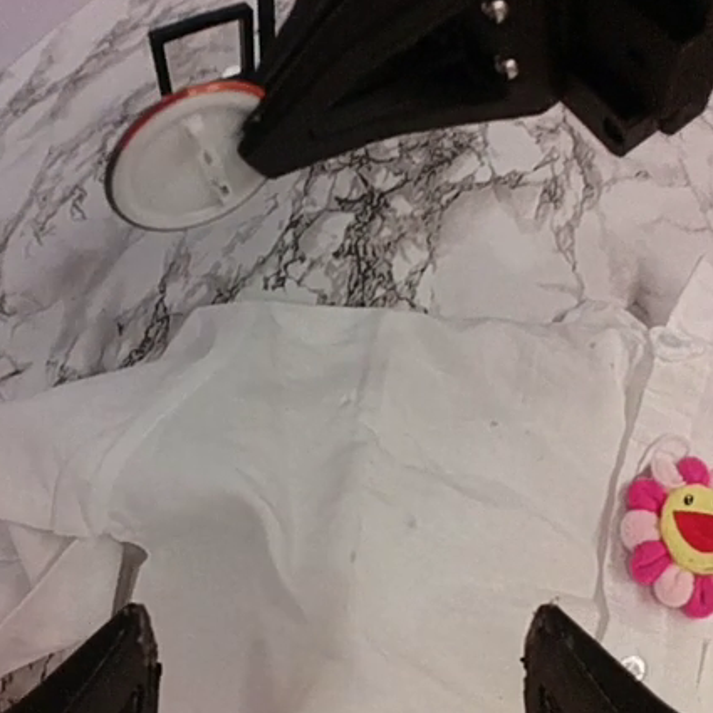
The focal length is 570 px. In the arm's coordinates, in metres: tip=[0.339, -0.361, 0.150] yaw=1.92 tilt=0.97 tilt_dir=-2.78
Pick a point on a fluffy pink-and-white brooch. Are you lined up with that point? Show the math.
Fluffy pink-and-white brooch: pixel (688, 530)
Where the gripper would land if lowered straight down: (345, 649)
Offset right in the picture ≈ 0.141 m
Offset up in the picture ≈ 0.035 m
Picture right, in the arm's axes = (cos(yaw), sin(yaw)) = (cos(1.92), sin(1.92)) = (-0.342, 0.940)
Picture up, in the arm's axes = (-sin(yaw), cos(yaw)) = (-0.940, -0.342)
Move = offset right · picture right + offset up · picture up = 0.141 · (-0.342, 0.940) + 0.035 · (-0.940, -0.342) = (-0.081, 0.121) m
Goal = tip + move = (0.339, -0.361) + (-0.081, 0.121) = (0.258, -0.240) m
Length of the move = √((-0.081)² + 0.121²) = 0.146 m
Lined up (within 0.02 m)? 0.146 ≥ 0.02, so no
